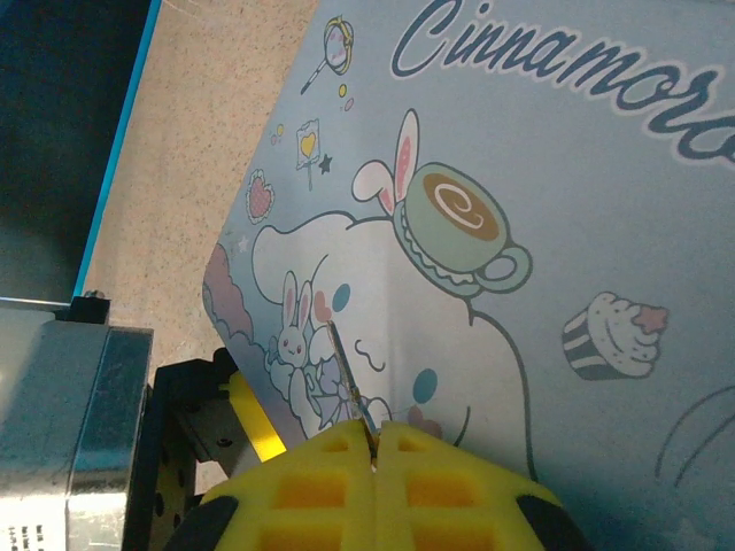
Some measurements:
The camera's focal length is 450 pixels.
[INFO] the tin near (551,207) depth value: 0.082 m
[INFO] farthest of the spot at (389,44) and the spot at (93,254): The spot at (93,254)
[INFO] the key near (345,370) range from camera: 0.111 m
[INFO] far object the spot at (291,356) vs the spot at (691,217): The spot at (291,356)
[INFO] line length the key near (345,370) to the tin near (551,207): 0.060 m
[INFO] distance between the spot at (471,302) and the spot at (291,356): 0.061 m
[INFO] range to the spot at (533,509): 0.060 m
